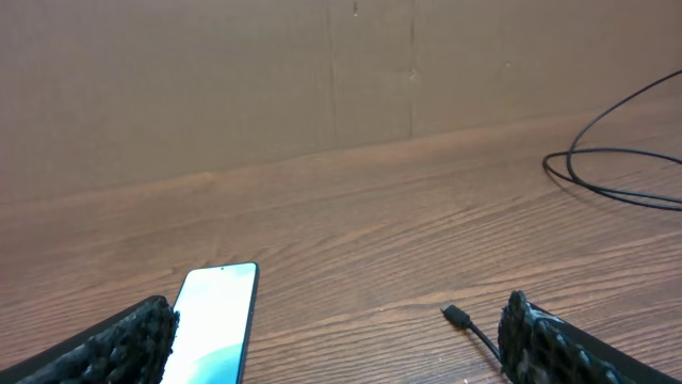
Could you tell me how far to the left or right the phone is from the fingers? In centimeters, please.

11.9 cm left

